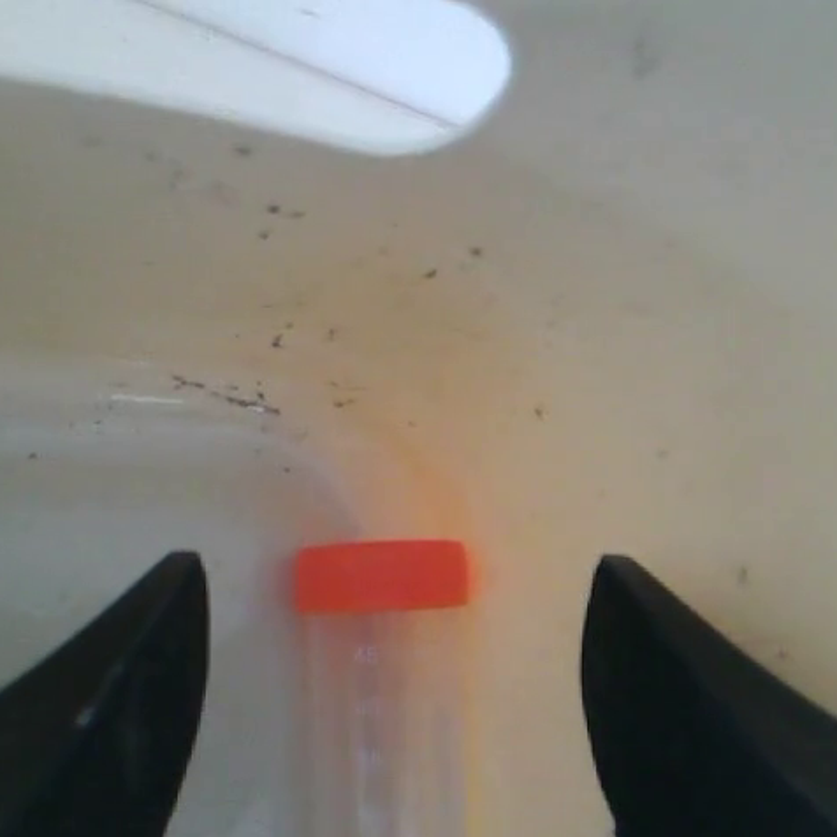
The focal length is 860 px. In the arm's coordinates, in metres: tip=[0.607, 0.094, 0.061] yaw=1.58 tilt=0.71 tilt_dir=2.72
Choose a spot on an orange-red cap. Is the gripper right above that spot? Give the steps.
Orange-red cap: at (359, 581)
Where the gripper would land: (311, 616)
Gap right in the picture ≈ 0.008 m
Gap up in the picture ≈ 0.007 m
Picture right, in the arm's axes = (cos(yaw), sin(yaw)) = (cos(1.58), sin(1.58)) = (-0.009, 1.000)
Picture up, in the arm's axes = (-sin(yaw), cos(yaw)) = (-1.000, -0.009)
Move = gap right × picture right + gap up × picture up = 0.008 × (-0.009, 1.000) + 0.007 × (-1.000, -0.009) = (-0.007, 0.008) m
Target = tip + move = (0.607, 0.094) + (-0.007, 0.008) = (0.600, 0.102) m
Length of the move = √((-0.007)² + 0.008²) = 0.011 m
Lined up (within 0.02 m)? 0.011 < 0.02, so yes
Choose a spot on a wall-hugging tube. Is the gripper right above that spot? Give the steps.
Wall-hugging tube: at (359, 769)
Where the gripper would land: (311, 616)
Gap right in the picture ≈ 0.012 m
Gap up in the picture ≈ -0.027 m
Picture right, in the arm's axes = (cos(yaw), sin(yaw)) = (cos(1.58), sin(1.58)) = (-0.009, 1.000)
Picture up, in the arm's axes = (-sin(yaw), cos(yaw)) = (-1.000, -0.009)
Move = gap right × picture right + gap up × picture up = 0.012 × (-0.009, 1.000) + (-0.027) × (-1.000, -0.009) = (0.027, 0.012) m
Target = tip + move = (0.607, 0.094) + (0.027, 0.012) = (0.634, 0.106) m
Length of the move = √(0.027² + 0.012²) = 0.030 m
Lined up (within 0.02 m)? 0.030 ≥ 0.02, so no
